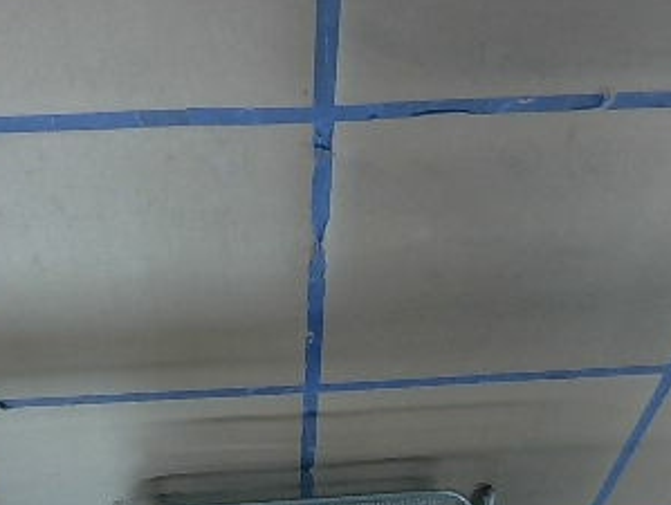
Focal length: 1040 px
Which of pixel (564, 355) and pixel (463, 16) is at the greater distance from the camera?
pixel (564, 355)
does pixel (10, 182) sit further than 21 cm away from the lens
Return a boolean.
true
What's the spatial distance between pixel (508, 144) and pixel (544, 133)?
1.8 cm
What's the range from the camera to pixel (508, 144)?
51.3 cm
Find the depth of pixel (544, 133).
50.8 cm
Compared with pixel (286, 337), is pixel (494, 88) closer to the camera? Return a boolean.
true
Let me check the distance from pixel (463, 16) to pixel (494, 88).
4.6 cm
